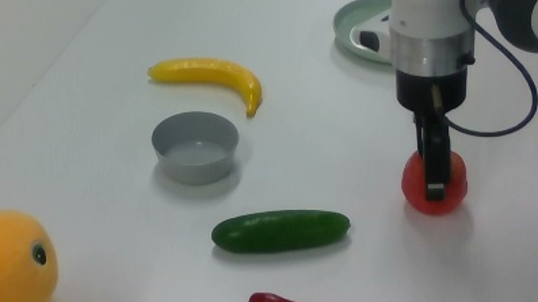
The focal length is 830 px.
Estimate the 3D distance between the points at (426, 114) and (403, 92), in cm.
3.4
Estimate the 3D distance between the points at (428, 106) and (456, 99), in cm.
3.0
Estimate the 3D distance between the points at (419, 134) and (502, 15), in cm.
21.3
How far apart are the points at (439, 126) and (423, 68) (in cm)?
8.4
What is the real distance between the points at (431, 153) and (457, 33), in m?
0.138
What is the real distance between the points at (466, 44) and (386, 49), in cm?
8.4
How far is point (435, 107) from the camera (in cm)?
90.7
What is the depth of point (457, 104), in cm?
91.1
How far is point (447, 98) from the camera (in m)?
0.901
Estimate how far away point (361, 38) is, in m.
0.949
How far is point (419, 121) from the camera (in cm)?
94.8
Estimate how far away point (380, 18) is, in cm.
94.2
